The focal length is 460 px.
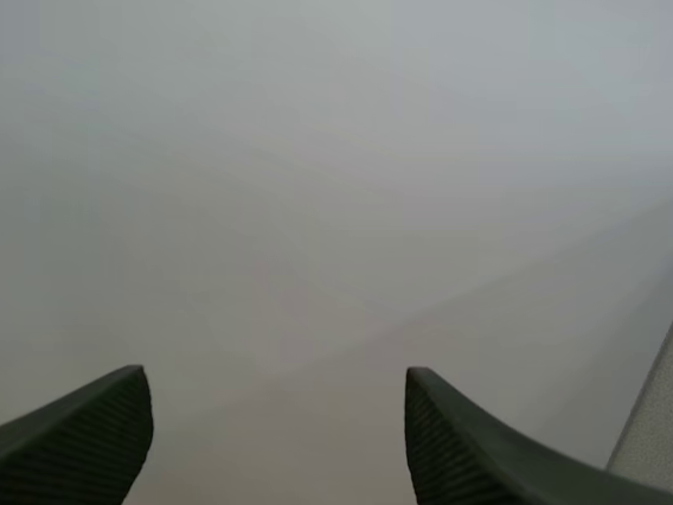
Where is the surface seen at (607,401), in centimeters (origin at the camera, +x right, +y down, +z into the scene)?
(31.5, 17.3, 53.0)

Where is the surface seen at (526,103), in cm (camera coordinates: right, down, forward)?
(17.2, -13.4, 41.7)

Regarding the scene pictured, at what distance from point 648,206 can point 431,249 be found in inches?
8.49

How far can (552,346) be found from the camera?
505 mm

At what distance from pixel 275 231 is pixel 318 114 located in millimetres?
119

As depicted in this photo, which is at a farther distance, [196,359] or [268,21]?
[196,359]

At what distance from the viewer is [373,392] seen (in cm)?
52.2

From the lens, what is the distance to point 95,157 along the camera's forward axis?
428 millimetres

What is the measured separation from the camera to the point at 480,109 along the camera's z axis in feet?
1.372

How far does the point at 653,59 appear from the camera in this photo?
406 millimetres

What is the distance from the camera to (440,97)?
1.359ft

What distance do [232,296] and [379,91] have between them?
24.9cm

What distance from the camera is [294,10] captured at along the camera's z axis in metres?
0.387

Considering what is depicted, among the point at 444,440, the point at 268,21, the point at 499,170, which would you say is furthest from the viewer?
the point at 499,170

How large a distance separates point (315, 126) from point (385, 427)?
351 millimetres

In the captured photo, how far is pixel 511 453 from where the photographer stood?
7.1cm

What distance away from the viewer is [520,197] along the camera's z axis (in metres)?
0.447

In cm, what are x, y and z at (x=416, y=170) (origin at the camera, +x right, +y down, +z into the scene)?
(7.5, -7.8, 43.7)

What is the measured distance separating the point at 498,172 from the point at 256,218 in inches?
9.29

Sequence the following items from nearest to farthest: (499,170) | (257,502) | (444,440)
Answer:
(444,440)
(499,170)
(257,502)

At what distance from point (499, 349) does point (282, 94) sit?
349 mm

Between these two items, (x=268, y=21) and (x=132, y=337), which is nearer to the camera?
(x=268, y=21)

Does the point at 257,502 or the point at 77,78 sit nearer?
the point at 77,78
